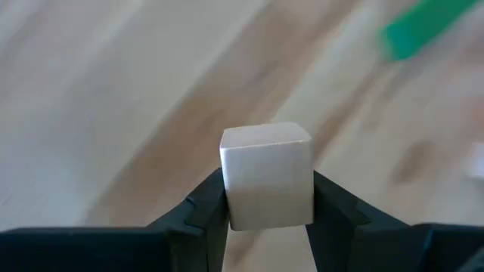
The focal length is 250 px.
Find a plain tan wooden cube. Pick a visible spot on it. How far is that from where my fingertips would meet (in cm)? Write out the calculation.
Where the fingertips would meet: pixel (266, 181), depth: about 11.0 cm
Plain tan wooden cube: pixel (266, 156), depth: about 8.4 cm
Ahead = object depth - fingertip depth = 8.4 - 11.0 = -2.6 cm
Right of the fingertips: about -0.2 cm
Down from the fingertips: about -1.3 cm
Straight-line distance = sqrt(ahead^2 + right^2 + down^2) = sqrt((-2.6)^2 + (-0.2)^2 + (-1.3)^2) = 2.9 cm
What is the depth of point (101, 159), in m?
0.13
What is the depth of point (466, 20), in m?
0.19
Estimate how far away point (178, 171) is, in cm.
13.9
